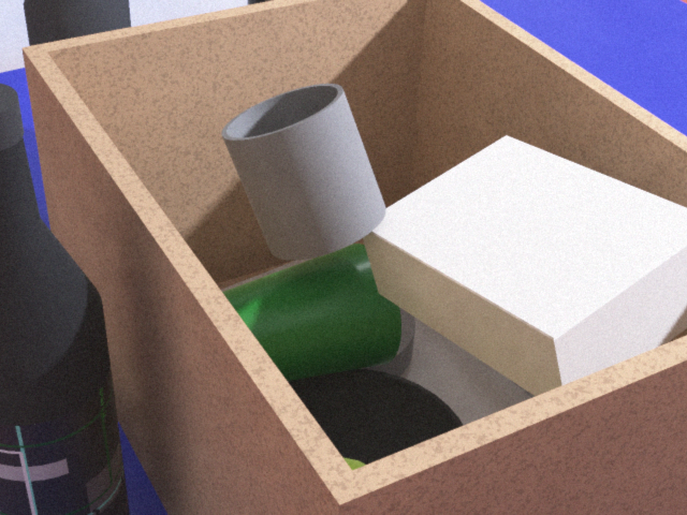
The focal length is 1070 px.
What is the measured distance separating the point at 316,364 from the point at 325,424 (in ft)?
0.200

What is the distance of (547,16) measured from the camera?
124.9 cm

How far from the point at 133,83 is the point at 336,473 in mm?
381

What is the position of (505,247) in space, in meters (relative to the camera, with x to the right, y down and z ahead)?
(0.085, -0.005, 0.561)

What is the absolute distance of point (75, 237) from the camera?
0.668m

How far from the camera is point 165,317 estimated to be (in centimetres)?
52.5

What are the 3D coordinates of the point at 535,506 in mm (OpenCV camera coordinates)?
(81, 106, 454)

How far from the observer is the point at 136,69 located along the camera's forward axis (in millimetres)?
689

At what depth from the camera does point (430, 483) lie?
403 mm

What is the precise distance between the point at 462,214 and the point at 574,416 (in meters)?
0.192

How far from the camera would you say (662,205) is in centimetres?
55.6

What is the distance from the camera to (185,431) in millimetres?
554

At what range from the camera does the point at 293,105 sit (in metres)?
0.629

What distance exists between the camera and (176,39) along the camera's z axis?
0.691 metres

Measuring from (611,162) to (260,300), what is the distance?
226mm

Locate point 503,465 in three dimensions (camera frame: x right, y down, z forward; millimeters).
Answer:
(63, 82, 422)

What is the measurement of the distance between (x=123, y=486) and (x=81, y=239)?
15.9cm
